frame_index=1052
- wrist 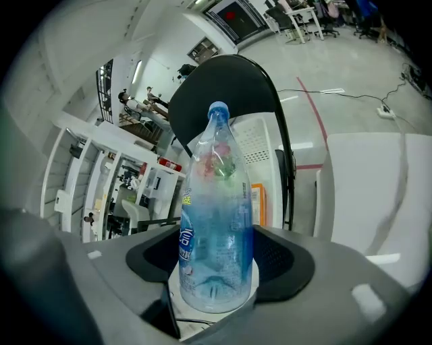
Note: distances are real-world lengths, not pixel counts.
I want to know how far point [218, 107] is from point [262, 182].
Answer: Around 0.326 m, point to point.
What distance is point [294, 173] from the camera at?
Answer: It's 0.290 m away.
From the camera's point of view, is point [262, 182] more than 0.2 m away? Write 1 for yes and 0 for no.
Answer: 1
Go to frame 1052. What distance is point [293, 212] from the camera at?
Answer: About 0.389 m.
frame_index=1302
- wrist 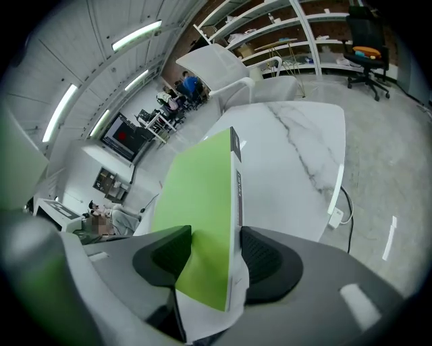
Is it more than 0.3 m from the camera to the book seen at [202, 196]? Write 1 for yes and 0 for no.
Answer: 0
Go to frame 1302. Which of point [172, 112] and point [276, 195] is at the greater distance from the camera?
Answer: Point [172, 112] is further away.
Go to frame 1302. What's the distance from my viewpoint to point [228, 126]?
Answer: Somewhere near 0.393 m.
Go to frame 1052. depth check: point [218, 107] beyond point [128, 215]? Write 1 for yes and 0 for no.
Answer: 0
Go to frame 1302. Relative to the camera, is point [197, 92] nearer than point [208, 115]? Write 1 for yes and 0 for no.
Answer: 0
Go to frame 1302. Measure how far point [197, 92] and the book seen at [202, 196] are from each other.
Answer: The distance is about 3.742 m.
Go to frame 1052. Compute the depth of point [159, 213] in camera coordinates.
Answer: I'd say 1.470 m.
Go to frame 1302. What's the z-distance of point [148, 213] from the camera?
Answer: It's roughly 0.405 m from the lens.
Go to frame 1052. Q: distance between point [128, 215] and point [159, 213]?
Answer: Best guess: 0.532 m.
